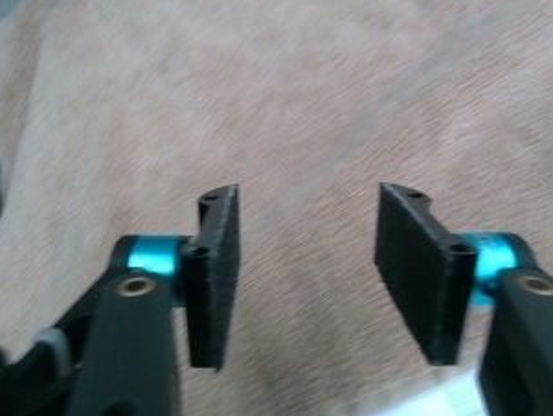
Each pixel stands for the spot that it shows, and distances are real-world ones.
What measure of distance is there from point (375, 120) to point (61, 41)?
21.2 cm

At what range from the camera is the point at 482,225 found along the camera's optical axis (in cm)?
15.7

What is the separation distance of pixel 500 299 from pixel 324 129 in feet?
0.441

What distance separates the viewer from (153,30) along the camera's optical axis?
25.1 centimetres

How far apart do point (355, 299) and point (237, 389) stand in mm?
52

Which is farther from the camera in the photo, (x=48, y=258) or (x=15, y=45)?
(x=15, y=45)

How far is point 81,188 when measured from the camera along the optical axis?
0.630 ft

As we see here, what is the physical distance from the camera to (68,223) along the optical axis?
18.2 centimetres

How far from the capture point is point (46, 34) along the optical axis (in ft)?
0.867

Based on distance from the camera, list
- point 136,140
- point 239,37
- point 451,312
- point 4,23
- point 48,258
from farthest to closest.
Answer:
point 4,23 → point 239,37 → point 136,140 → point 48,258 → point 451,312

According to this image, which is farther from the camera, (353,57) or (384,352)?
(353,57)

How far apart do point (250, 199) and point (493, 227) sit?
3.86 inches

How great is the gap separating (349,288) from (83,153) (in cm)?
15.0

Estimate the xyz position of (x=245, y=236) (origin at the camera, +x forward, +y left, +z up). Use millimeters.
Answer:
(167, 13, -12)

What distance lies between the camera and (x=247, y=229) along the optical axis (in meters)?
0.169

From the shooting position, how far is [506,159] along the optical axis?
0.172 meters

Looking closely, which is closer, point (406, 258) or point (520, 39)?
point (406, 258)

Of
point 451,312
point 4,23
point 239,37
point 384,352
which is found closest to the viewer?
point 451,312

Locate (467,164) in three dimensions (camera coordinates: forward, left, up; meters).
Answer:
(0.172, -0.082, 0.019)

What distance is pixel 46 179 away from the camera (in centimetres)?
19.8

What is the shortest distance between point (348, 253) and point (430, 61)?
118 mm

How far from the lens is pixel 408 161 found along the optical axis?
177 millimetres

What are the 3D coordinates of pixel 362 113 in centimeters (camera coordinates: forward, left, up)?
(19.4, -4.2, 4.6)
